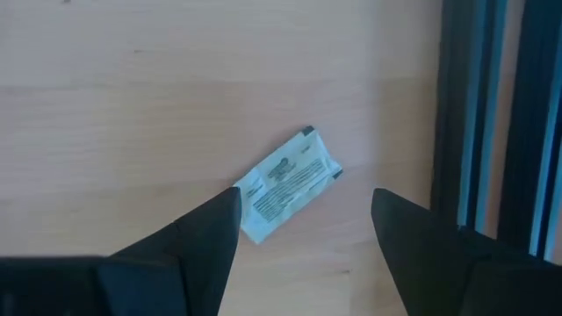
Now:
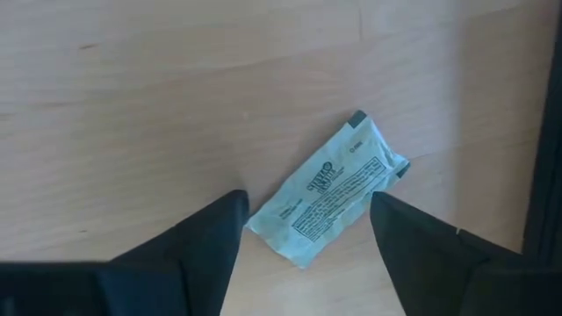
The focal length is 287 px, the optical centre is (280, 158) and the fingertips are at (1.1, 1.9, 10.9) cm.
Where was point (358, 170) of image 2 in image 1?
[306, 167]
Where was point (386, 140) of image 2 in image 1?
[327, 149]
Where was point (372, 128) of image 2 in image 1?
[318, 139]
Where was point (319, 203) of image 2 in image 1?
[275, 189]
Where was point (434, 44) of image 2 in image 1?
[359, 92]
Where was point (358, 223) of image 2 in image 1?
[303, 211]
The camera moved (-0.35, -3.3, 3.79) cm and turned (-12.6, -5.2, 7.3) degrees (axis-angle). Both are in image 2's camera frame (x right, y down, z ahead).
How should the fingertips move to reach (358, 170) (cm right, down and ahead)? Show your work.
In image 1: (306, 167)
Lens distortion: small
Without the rotation = (306, 167) rotated by (12.6, 5.2, -7.3) degrees = (330, 98)
Parallax in y = 98 - 170 = -72 px
Pixels from centre = 98 - 158 = -60 px
Depth = (focal length · move down - pixels from centre · move ahead) / parallax = (287 · (-3.3) - (-60) · 3.79) / (-72) = (-947.1 - (-227.4)) / (-72) = -719.7 / (-72) = 10.0 cm
Right of the camera = (x - centre x) · depth / focal length = (358 - 280) · 10.0 / 287 = 2.7 cm
Down from the camera = (y - centre y) · depth / focal length = (170 - 158) · 10.0 / 287 = 0.4 cm
From the fingertips = (right, down, depth) - fingertips = (2.7, 0.4, 10.0) - (1.1, 1.9, 10.9) = (1.6, -1.5, -0.9) cm
Between the fingers? maybe
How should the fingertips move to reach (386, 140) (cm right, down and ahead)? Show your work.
In image 1: (327, 149)
Lens distortion: small
Without the rotation = (327, 149) rotated by (12.6, 5.2, -7.3) degrees = (351, 76)
Parallax in y = 76 - 140 = -64 px
Pixels from centre = 76 - 158 = -82 px
Depth = (focal length · move down - pixels from centre · move ahead) / parallax = (287 · (-3.3) - (-82) · 3.79) / (-64) = (-947.1 - (-310.78)) / (-64) = -636.32 / (-64) = 9.9 cm
Right of the camera = (x - centre x) · depth / focal length = (386 - 280) · 9.9 / 287 = 3.7 cm
Down from the camera = (y - centre y) · depth / focal length = (140 - 158) · 9.9 / 287 = -0.6 cm
From the fingertips = (right, down, depth) - fingertips = (3.7, -0.6, 9.9) - (1.1, 1.9, 10.9) = (2.6, -2.5, -1.0) cm
Between the fingers? no
